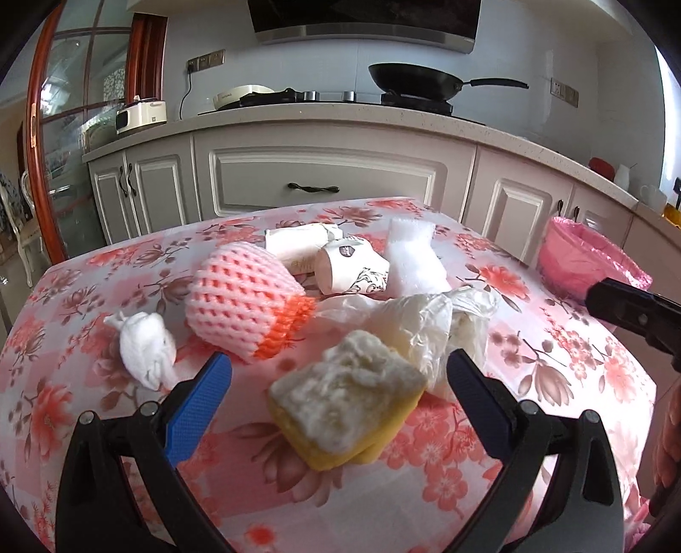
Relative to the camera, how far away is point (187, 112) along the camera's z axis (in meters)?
1.032

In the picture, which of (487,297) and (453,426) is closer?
(453,426)

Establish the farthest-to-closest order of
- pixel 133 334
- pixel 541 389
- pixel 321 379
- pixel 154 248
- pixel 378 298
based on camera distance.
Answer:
pixel 154 248 → pixel 378 298 → pixel 541 389 → pixel 133 334 → pixel 321 379

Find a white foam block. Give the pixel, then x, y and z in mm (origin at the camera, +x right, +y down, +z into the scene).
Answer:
(415,255), at (76, -25, 254)

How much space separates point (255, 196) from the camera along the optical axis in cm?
65.3

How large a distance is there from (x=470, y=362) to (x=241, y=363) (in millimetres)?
155

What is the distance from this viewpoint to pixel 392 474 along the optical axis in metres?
0.119

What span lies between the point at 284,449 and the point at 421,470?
0.271ft

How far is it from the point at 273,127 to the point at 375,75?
36.8 cm

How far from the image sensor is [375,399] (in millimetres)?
101

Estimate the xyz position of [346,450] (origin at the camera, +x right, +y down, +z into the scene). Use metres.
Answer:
(0.003, 0.065, 0.085)

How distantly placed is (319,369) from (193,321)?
0.300ft

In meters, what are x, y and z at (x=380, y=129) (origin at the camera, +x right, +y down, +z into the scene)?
(0.089, -0.324, 0.493)

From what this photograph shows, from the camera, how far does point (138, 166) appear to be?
657 mm

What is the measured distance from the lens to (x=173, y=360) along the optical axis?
160mm

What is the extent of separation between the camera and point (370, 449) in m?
0.108

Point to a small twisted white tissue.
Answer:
[144,347]

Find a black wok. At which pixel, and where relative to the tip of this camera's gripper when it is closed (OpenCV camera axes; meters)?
[410,78], offset (0.199, -0.595, 0.422)

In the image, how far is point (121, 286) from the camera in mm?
241

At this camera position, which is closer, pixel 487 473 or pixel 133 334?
pixel 487 473
